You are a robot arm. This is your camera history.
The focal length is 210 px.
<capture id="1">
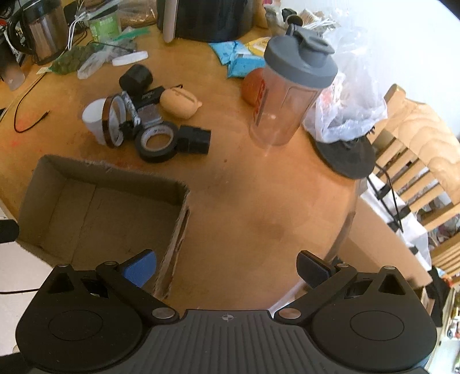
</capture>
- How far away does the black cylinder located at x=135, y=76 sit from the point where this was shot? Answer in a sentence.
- The depth of the black cylinder located at x=135, y=76 is 12.6 inches.
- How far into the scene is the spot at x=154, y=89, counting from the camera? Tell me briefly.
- The spot at x=154, y=89 is at a depth of 14.2 inches.
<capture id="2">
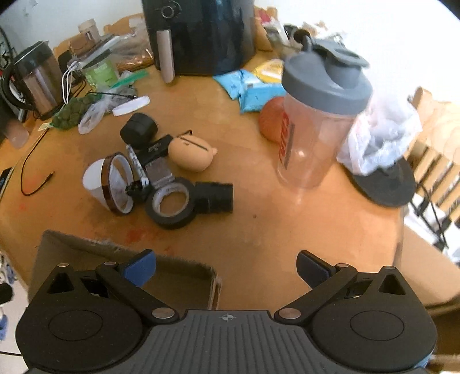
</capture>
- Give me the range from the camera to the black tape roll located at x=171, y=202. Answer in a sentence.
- Looking through the camera, the black tape roll located at x=171, y=202 is about 11.9 inches away.
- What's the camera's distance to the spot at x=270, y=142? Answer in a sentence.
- The spot at x=270, y=142 lies at roughly 13.7 inches from the camera.
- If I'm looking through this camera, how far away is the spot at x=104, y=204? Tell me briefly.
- The depth of the spot at x=104, y=204 is 11.3 inches.
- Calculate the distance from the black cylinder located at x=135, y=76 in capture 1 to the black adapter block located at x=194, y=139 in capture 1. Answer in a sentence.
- In the real scene, the black cylinder located at x=135, y=76 in capture 1 and the black adapter block located at x=194, y=139 in capture 1 are separated by 7.2 inches, point to point.
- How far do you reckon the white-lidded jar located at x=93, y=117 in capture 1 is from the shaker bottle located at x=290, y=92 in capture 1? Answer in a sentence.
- The shaker bottle located at x=290, y=92 in capture 1 lies at a distance from the white-lidded jar located at x=93, y=117 in capture 1 of about 11.2 inches.
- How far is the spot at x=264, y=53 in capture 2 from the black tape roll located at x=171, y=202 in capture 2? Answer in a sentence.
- In the real scene, the spot at x=264, y=53 in capture 2 and the black tape roll located at x=171, y=202 in capture 2 are separated by 21.6 inches, point to point.
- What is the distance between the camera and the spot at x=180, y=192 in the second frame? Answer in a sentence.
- From where the picture was taken, the spot at x=180, y=192 in the second frame is about 12.2 inches away.
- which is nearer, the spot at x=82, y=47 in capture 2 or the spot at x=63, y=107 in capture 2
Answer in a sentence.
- Depth-wise, of the spot at x=82, y=47 in capture 2 and the spot at x=63, y=107 in capture 2, the nearer is the spot at x=82, y=47 in capture 2.
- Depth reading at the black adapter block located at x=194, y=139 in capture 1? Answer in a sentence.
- From the look of it, the black adapter block located at x=194, y=139 in capture 1 is 11.8 inches from the camera.
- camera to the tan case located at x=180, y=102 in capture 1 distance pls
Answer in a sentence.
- The estimated depth of the tan case located at x=180, y=102 in capture 1 from the camera is 12.6 inches.
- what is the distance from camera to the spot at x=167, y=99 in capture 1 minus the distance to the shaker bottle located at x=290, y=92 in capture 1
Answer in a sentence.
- From the camera, the spot at x=167, y=99 in capture 1 is more distant than the shaker bottle located at x=290, y=92 in capture 1 by 3.7 inches.
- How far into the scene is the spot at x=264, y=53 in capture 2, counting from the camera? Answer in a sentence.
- The image puts the spot at x=264, y=53 in capture 2 at a depth of 21.3 inches.
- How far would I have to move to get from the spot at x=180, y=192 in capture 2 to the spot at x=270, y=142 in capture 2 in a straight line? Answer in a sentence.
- The spot at x=270, y=142 in capture 2 lies at a distance from the spot at x=180, y=192 in capture 2 of about 6.7 inches.
